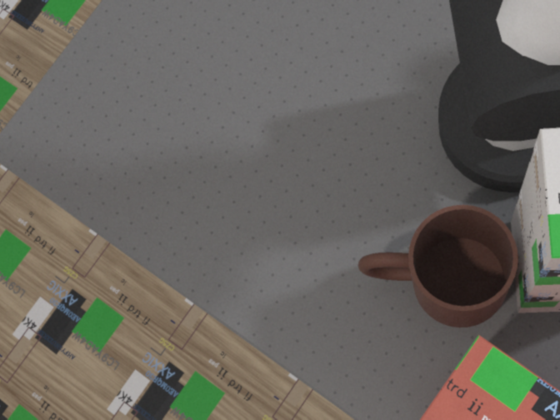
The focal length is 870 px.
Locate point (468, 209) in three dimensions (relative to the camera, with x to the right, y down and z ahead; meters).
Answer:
(0.123, 0.000, 0.563)

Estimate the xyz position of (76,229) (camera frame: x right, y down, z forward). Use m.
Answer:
(-0.368, 0.035, 1.588)

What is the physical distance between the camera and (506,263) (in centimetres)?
60.2

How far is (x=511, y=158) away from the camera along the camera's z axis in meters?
0.624

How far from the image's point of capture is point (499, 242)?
0.594m

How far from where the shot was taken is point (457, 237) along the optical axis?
64.3 centimetres

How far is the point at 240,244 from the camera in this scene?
68.1 cm

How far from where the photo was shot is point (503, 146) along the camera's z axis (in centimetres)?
62.2

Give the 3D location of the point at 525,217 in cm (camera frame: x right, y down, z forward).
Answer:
(15.4, 0.4, 54.3)

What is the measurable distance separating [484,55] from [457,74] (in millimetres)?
141

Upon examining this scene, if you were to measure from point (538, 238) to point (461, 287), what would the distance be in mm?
164

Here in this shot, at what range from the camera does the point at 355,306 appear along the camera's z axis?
0.653 meters

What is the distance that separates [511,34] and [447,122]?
0.154 metres

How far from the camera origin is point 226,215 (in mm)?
689

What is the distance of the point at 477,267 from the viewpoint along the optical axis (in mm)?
639

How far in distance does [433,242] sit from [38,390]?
1.075 metres
